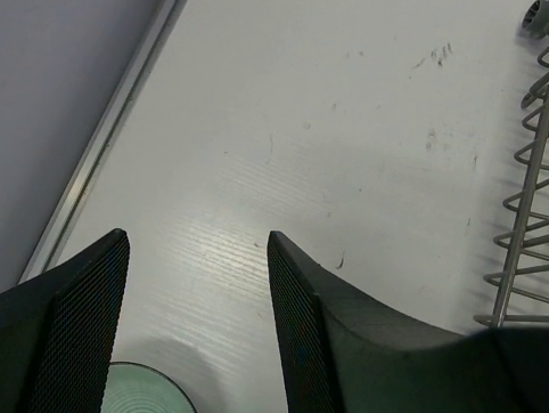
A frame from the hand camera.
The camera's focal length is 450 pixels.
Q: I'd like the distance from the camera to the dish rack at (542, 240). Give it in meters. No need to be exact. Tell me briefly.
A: Depth: 0.34m.
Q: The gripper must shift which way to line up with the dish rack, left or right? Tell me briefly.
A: It's right for the dish rack.
